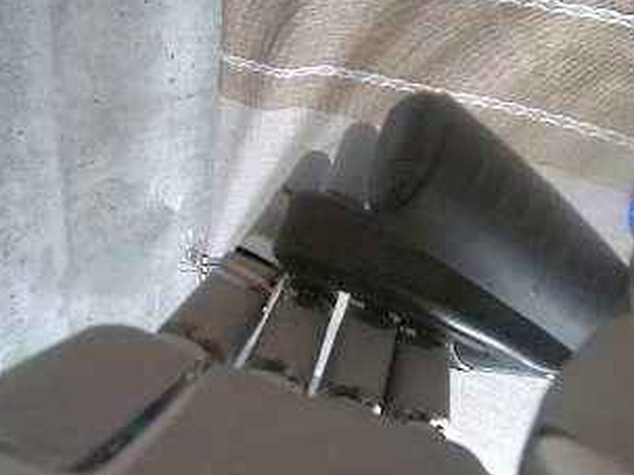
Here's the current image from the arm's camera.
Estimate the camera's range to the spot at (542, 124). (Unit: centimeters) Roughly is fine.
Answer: 53 centimeters
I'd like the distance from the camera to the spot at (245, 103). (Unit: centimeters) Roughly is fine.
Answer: 70 centimeters
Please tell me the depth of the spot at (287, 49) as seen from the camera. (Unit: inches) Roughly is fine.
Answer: 25 inches
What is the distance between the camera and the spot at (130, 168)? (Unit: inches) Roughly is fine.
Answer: 29 inches
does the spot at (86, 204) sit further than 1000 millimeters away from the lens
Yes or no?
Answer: no
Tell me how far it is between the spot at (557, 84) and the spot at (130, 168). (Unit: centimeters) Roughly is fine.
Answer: 59 centimeters
